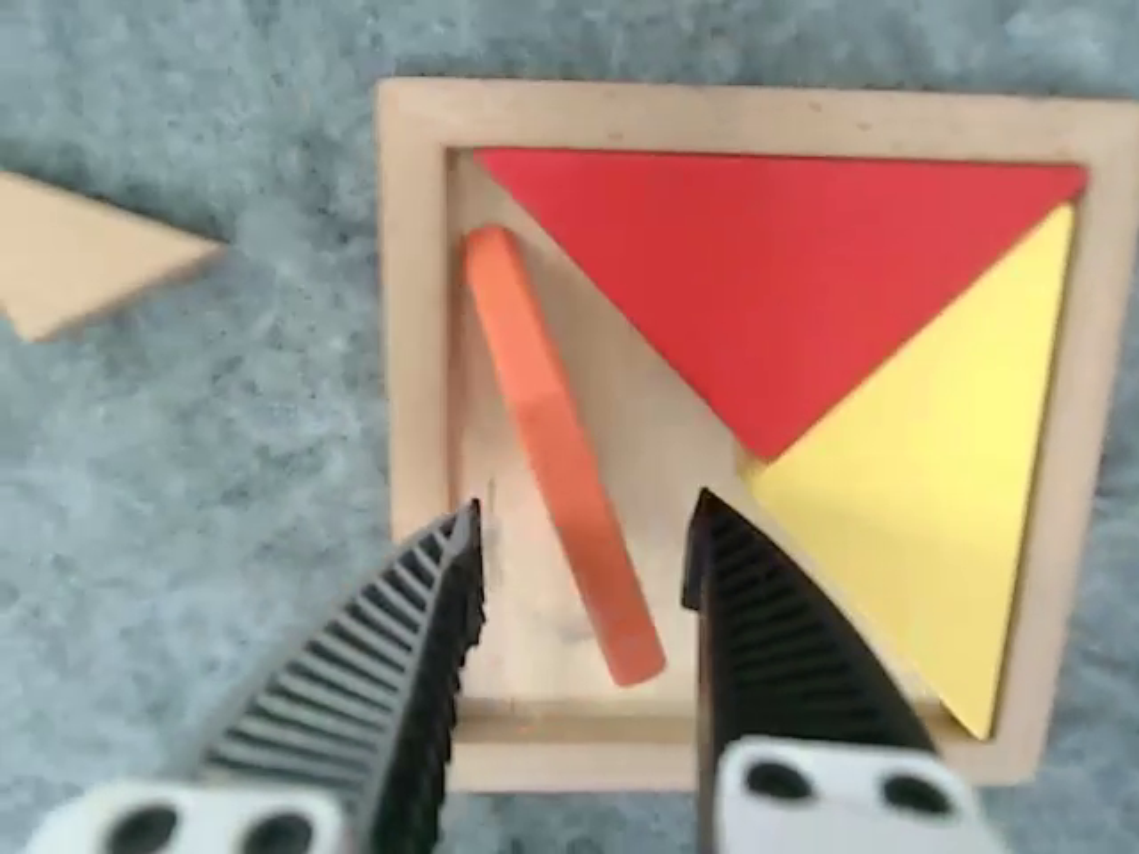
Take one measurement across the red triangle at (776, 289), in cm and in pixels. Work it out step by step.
True span: about 4.9 cm
Edge pixels: (771, 458), (780, 157)
Span in the image = sqrt((780 - 771)^2 + (458 - 157)^2) = 301 px
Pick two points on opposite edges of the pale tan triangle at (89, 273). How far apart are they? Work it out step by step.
True span: about 2.0 cm
Edge pixels: (72, 324), (112, 206)
Span in the image = sqrt((112 - 72)^2 + (324 - 206)^2) = 125 px
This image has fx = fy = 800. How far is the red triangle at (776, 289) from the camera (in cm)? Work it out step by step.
Distance from the camera = focal length * true span / span in the image = 800 * 4.9 / 301 = 13.0 cm
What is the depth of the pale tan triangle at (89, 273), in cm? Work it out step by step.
Distance from the camera = focal length * true span / span in the image = 800 * 2.0 / 125 = 12.8 cm
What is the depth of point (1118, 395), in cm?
14.8
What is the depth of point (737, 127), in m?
0.125
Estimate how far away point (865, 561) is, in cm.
14.3
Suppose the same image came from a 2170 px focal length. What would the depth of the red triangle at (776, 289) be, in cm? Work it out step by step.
Distance from the camera = focal length * true span / span in the image = 2170 * 4.9 / 301 = 35.3 cm
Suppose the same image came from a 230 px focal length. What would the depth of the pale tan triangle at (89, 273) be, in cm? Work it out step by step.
Distance from the camera = focal length * true span / span in the image = 230 * 2.0 / 125 = 3.7 cm
